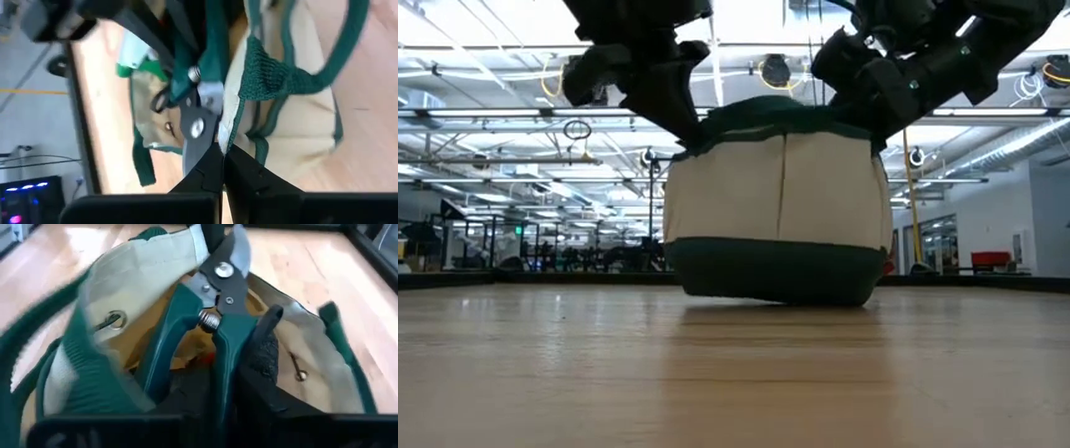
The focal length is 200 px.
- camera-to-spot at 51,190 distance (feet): 7
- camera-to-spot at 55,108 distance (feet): 8
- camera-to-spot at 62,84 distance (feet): 8
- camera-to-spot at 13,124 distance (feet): 10
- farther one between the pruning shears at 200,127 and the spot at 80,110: spot at 80,110
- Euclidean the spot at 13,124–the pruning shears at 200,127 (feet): 13
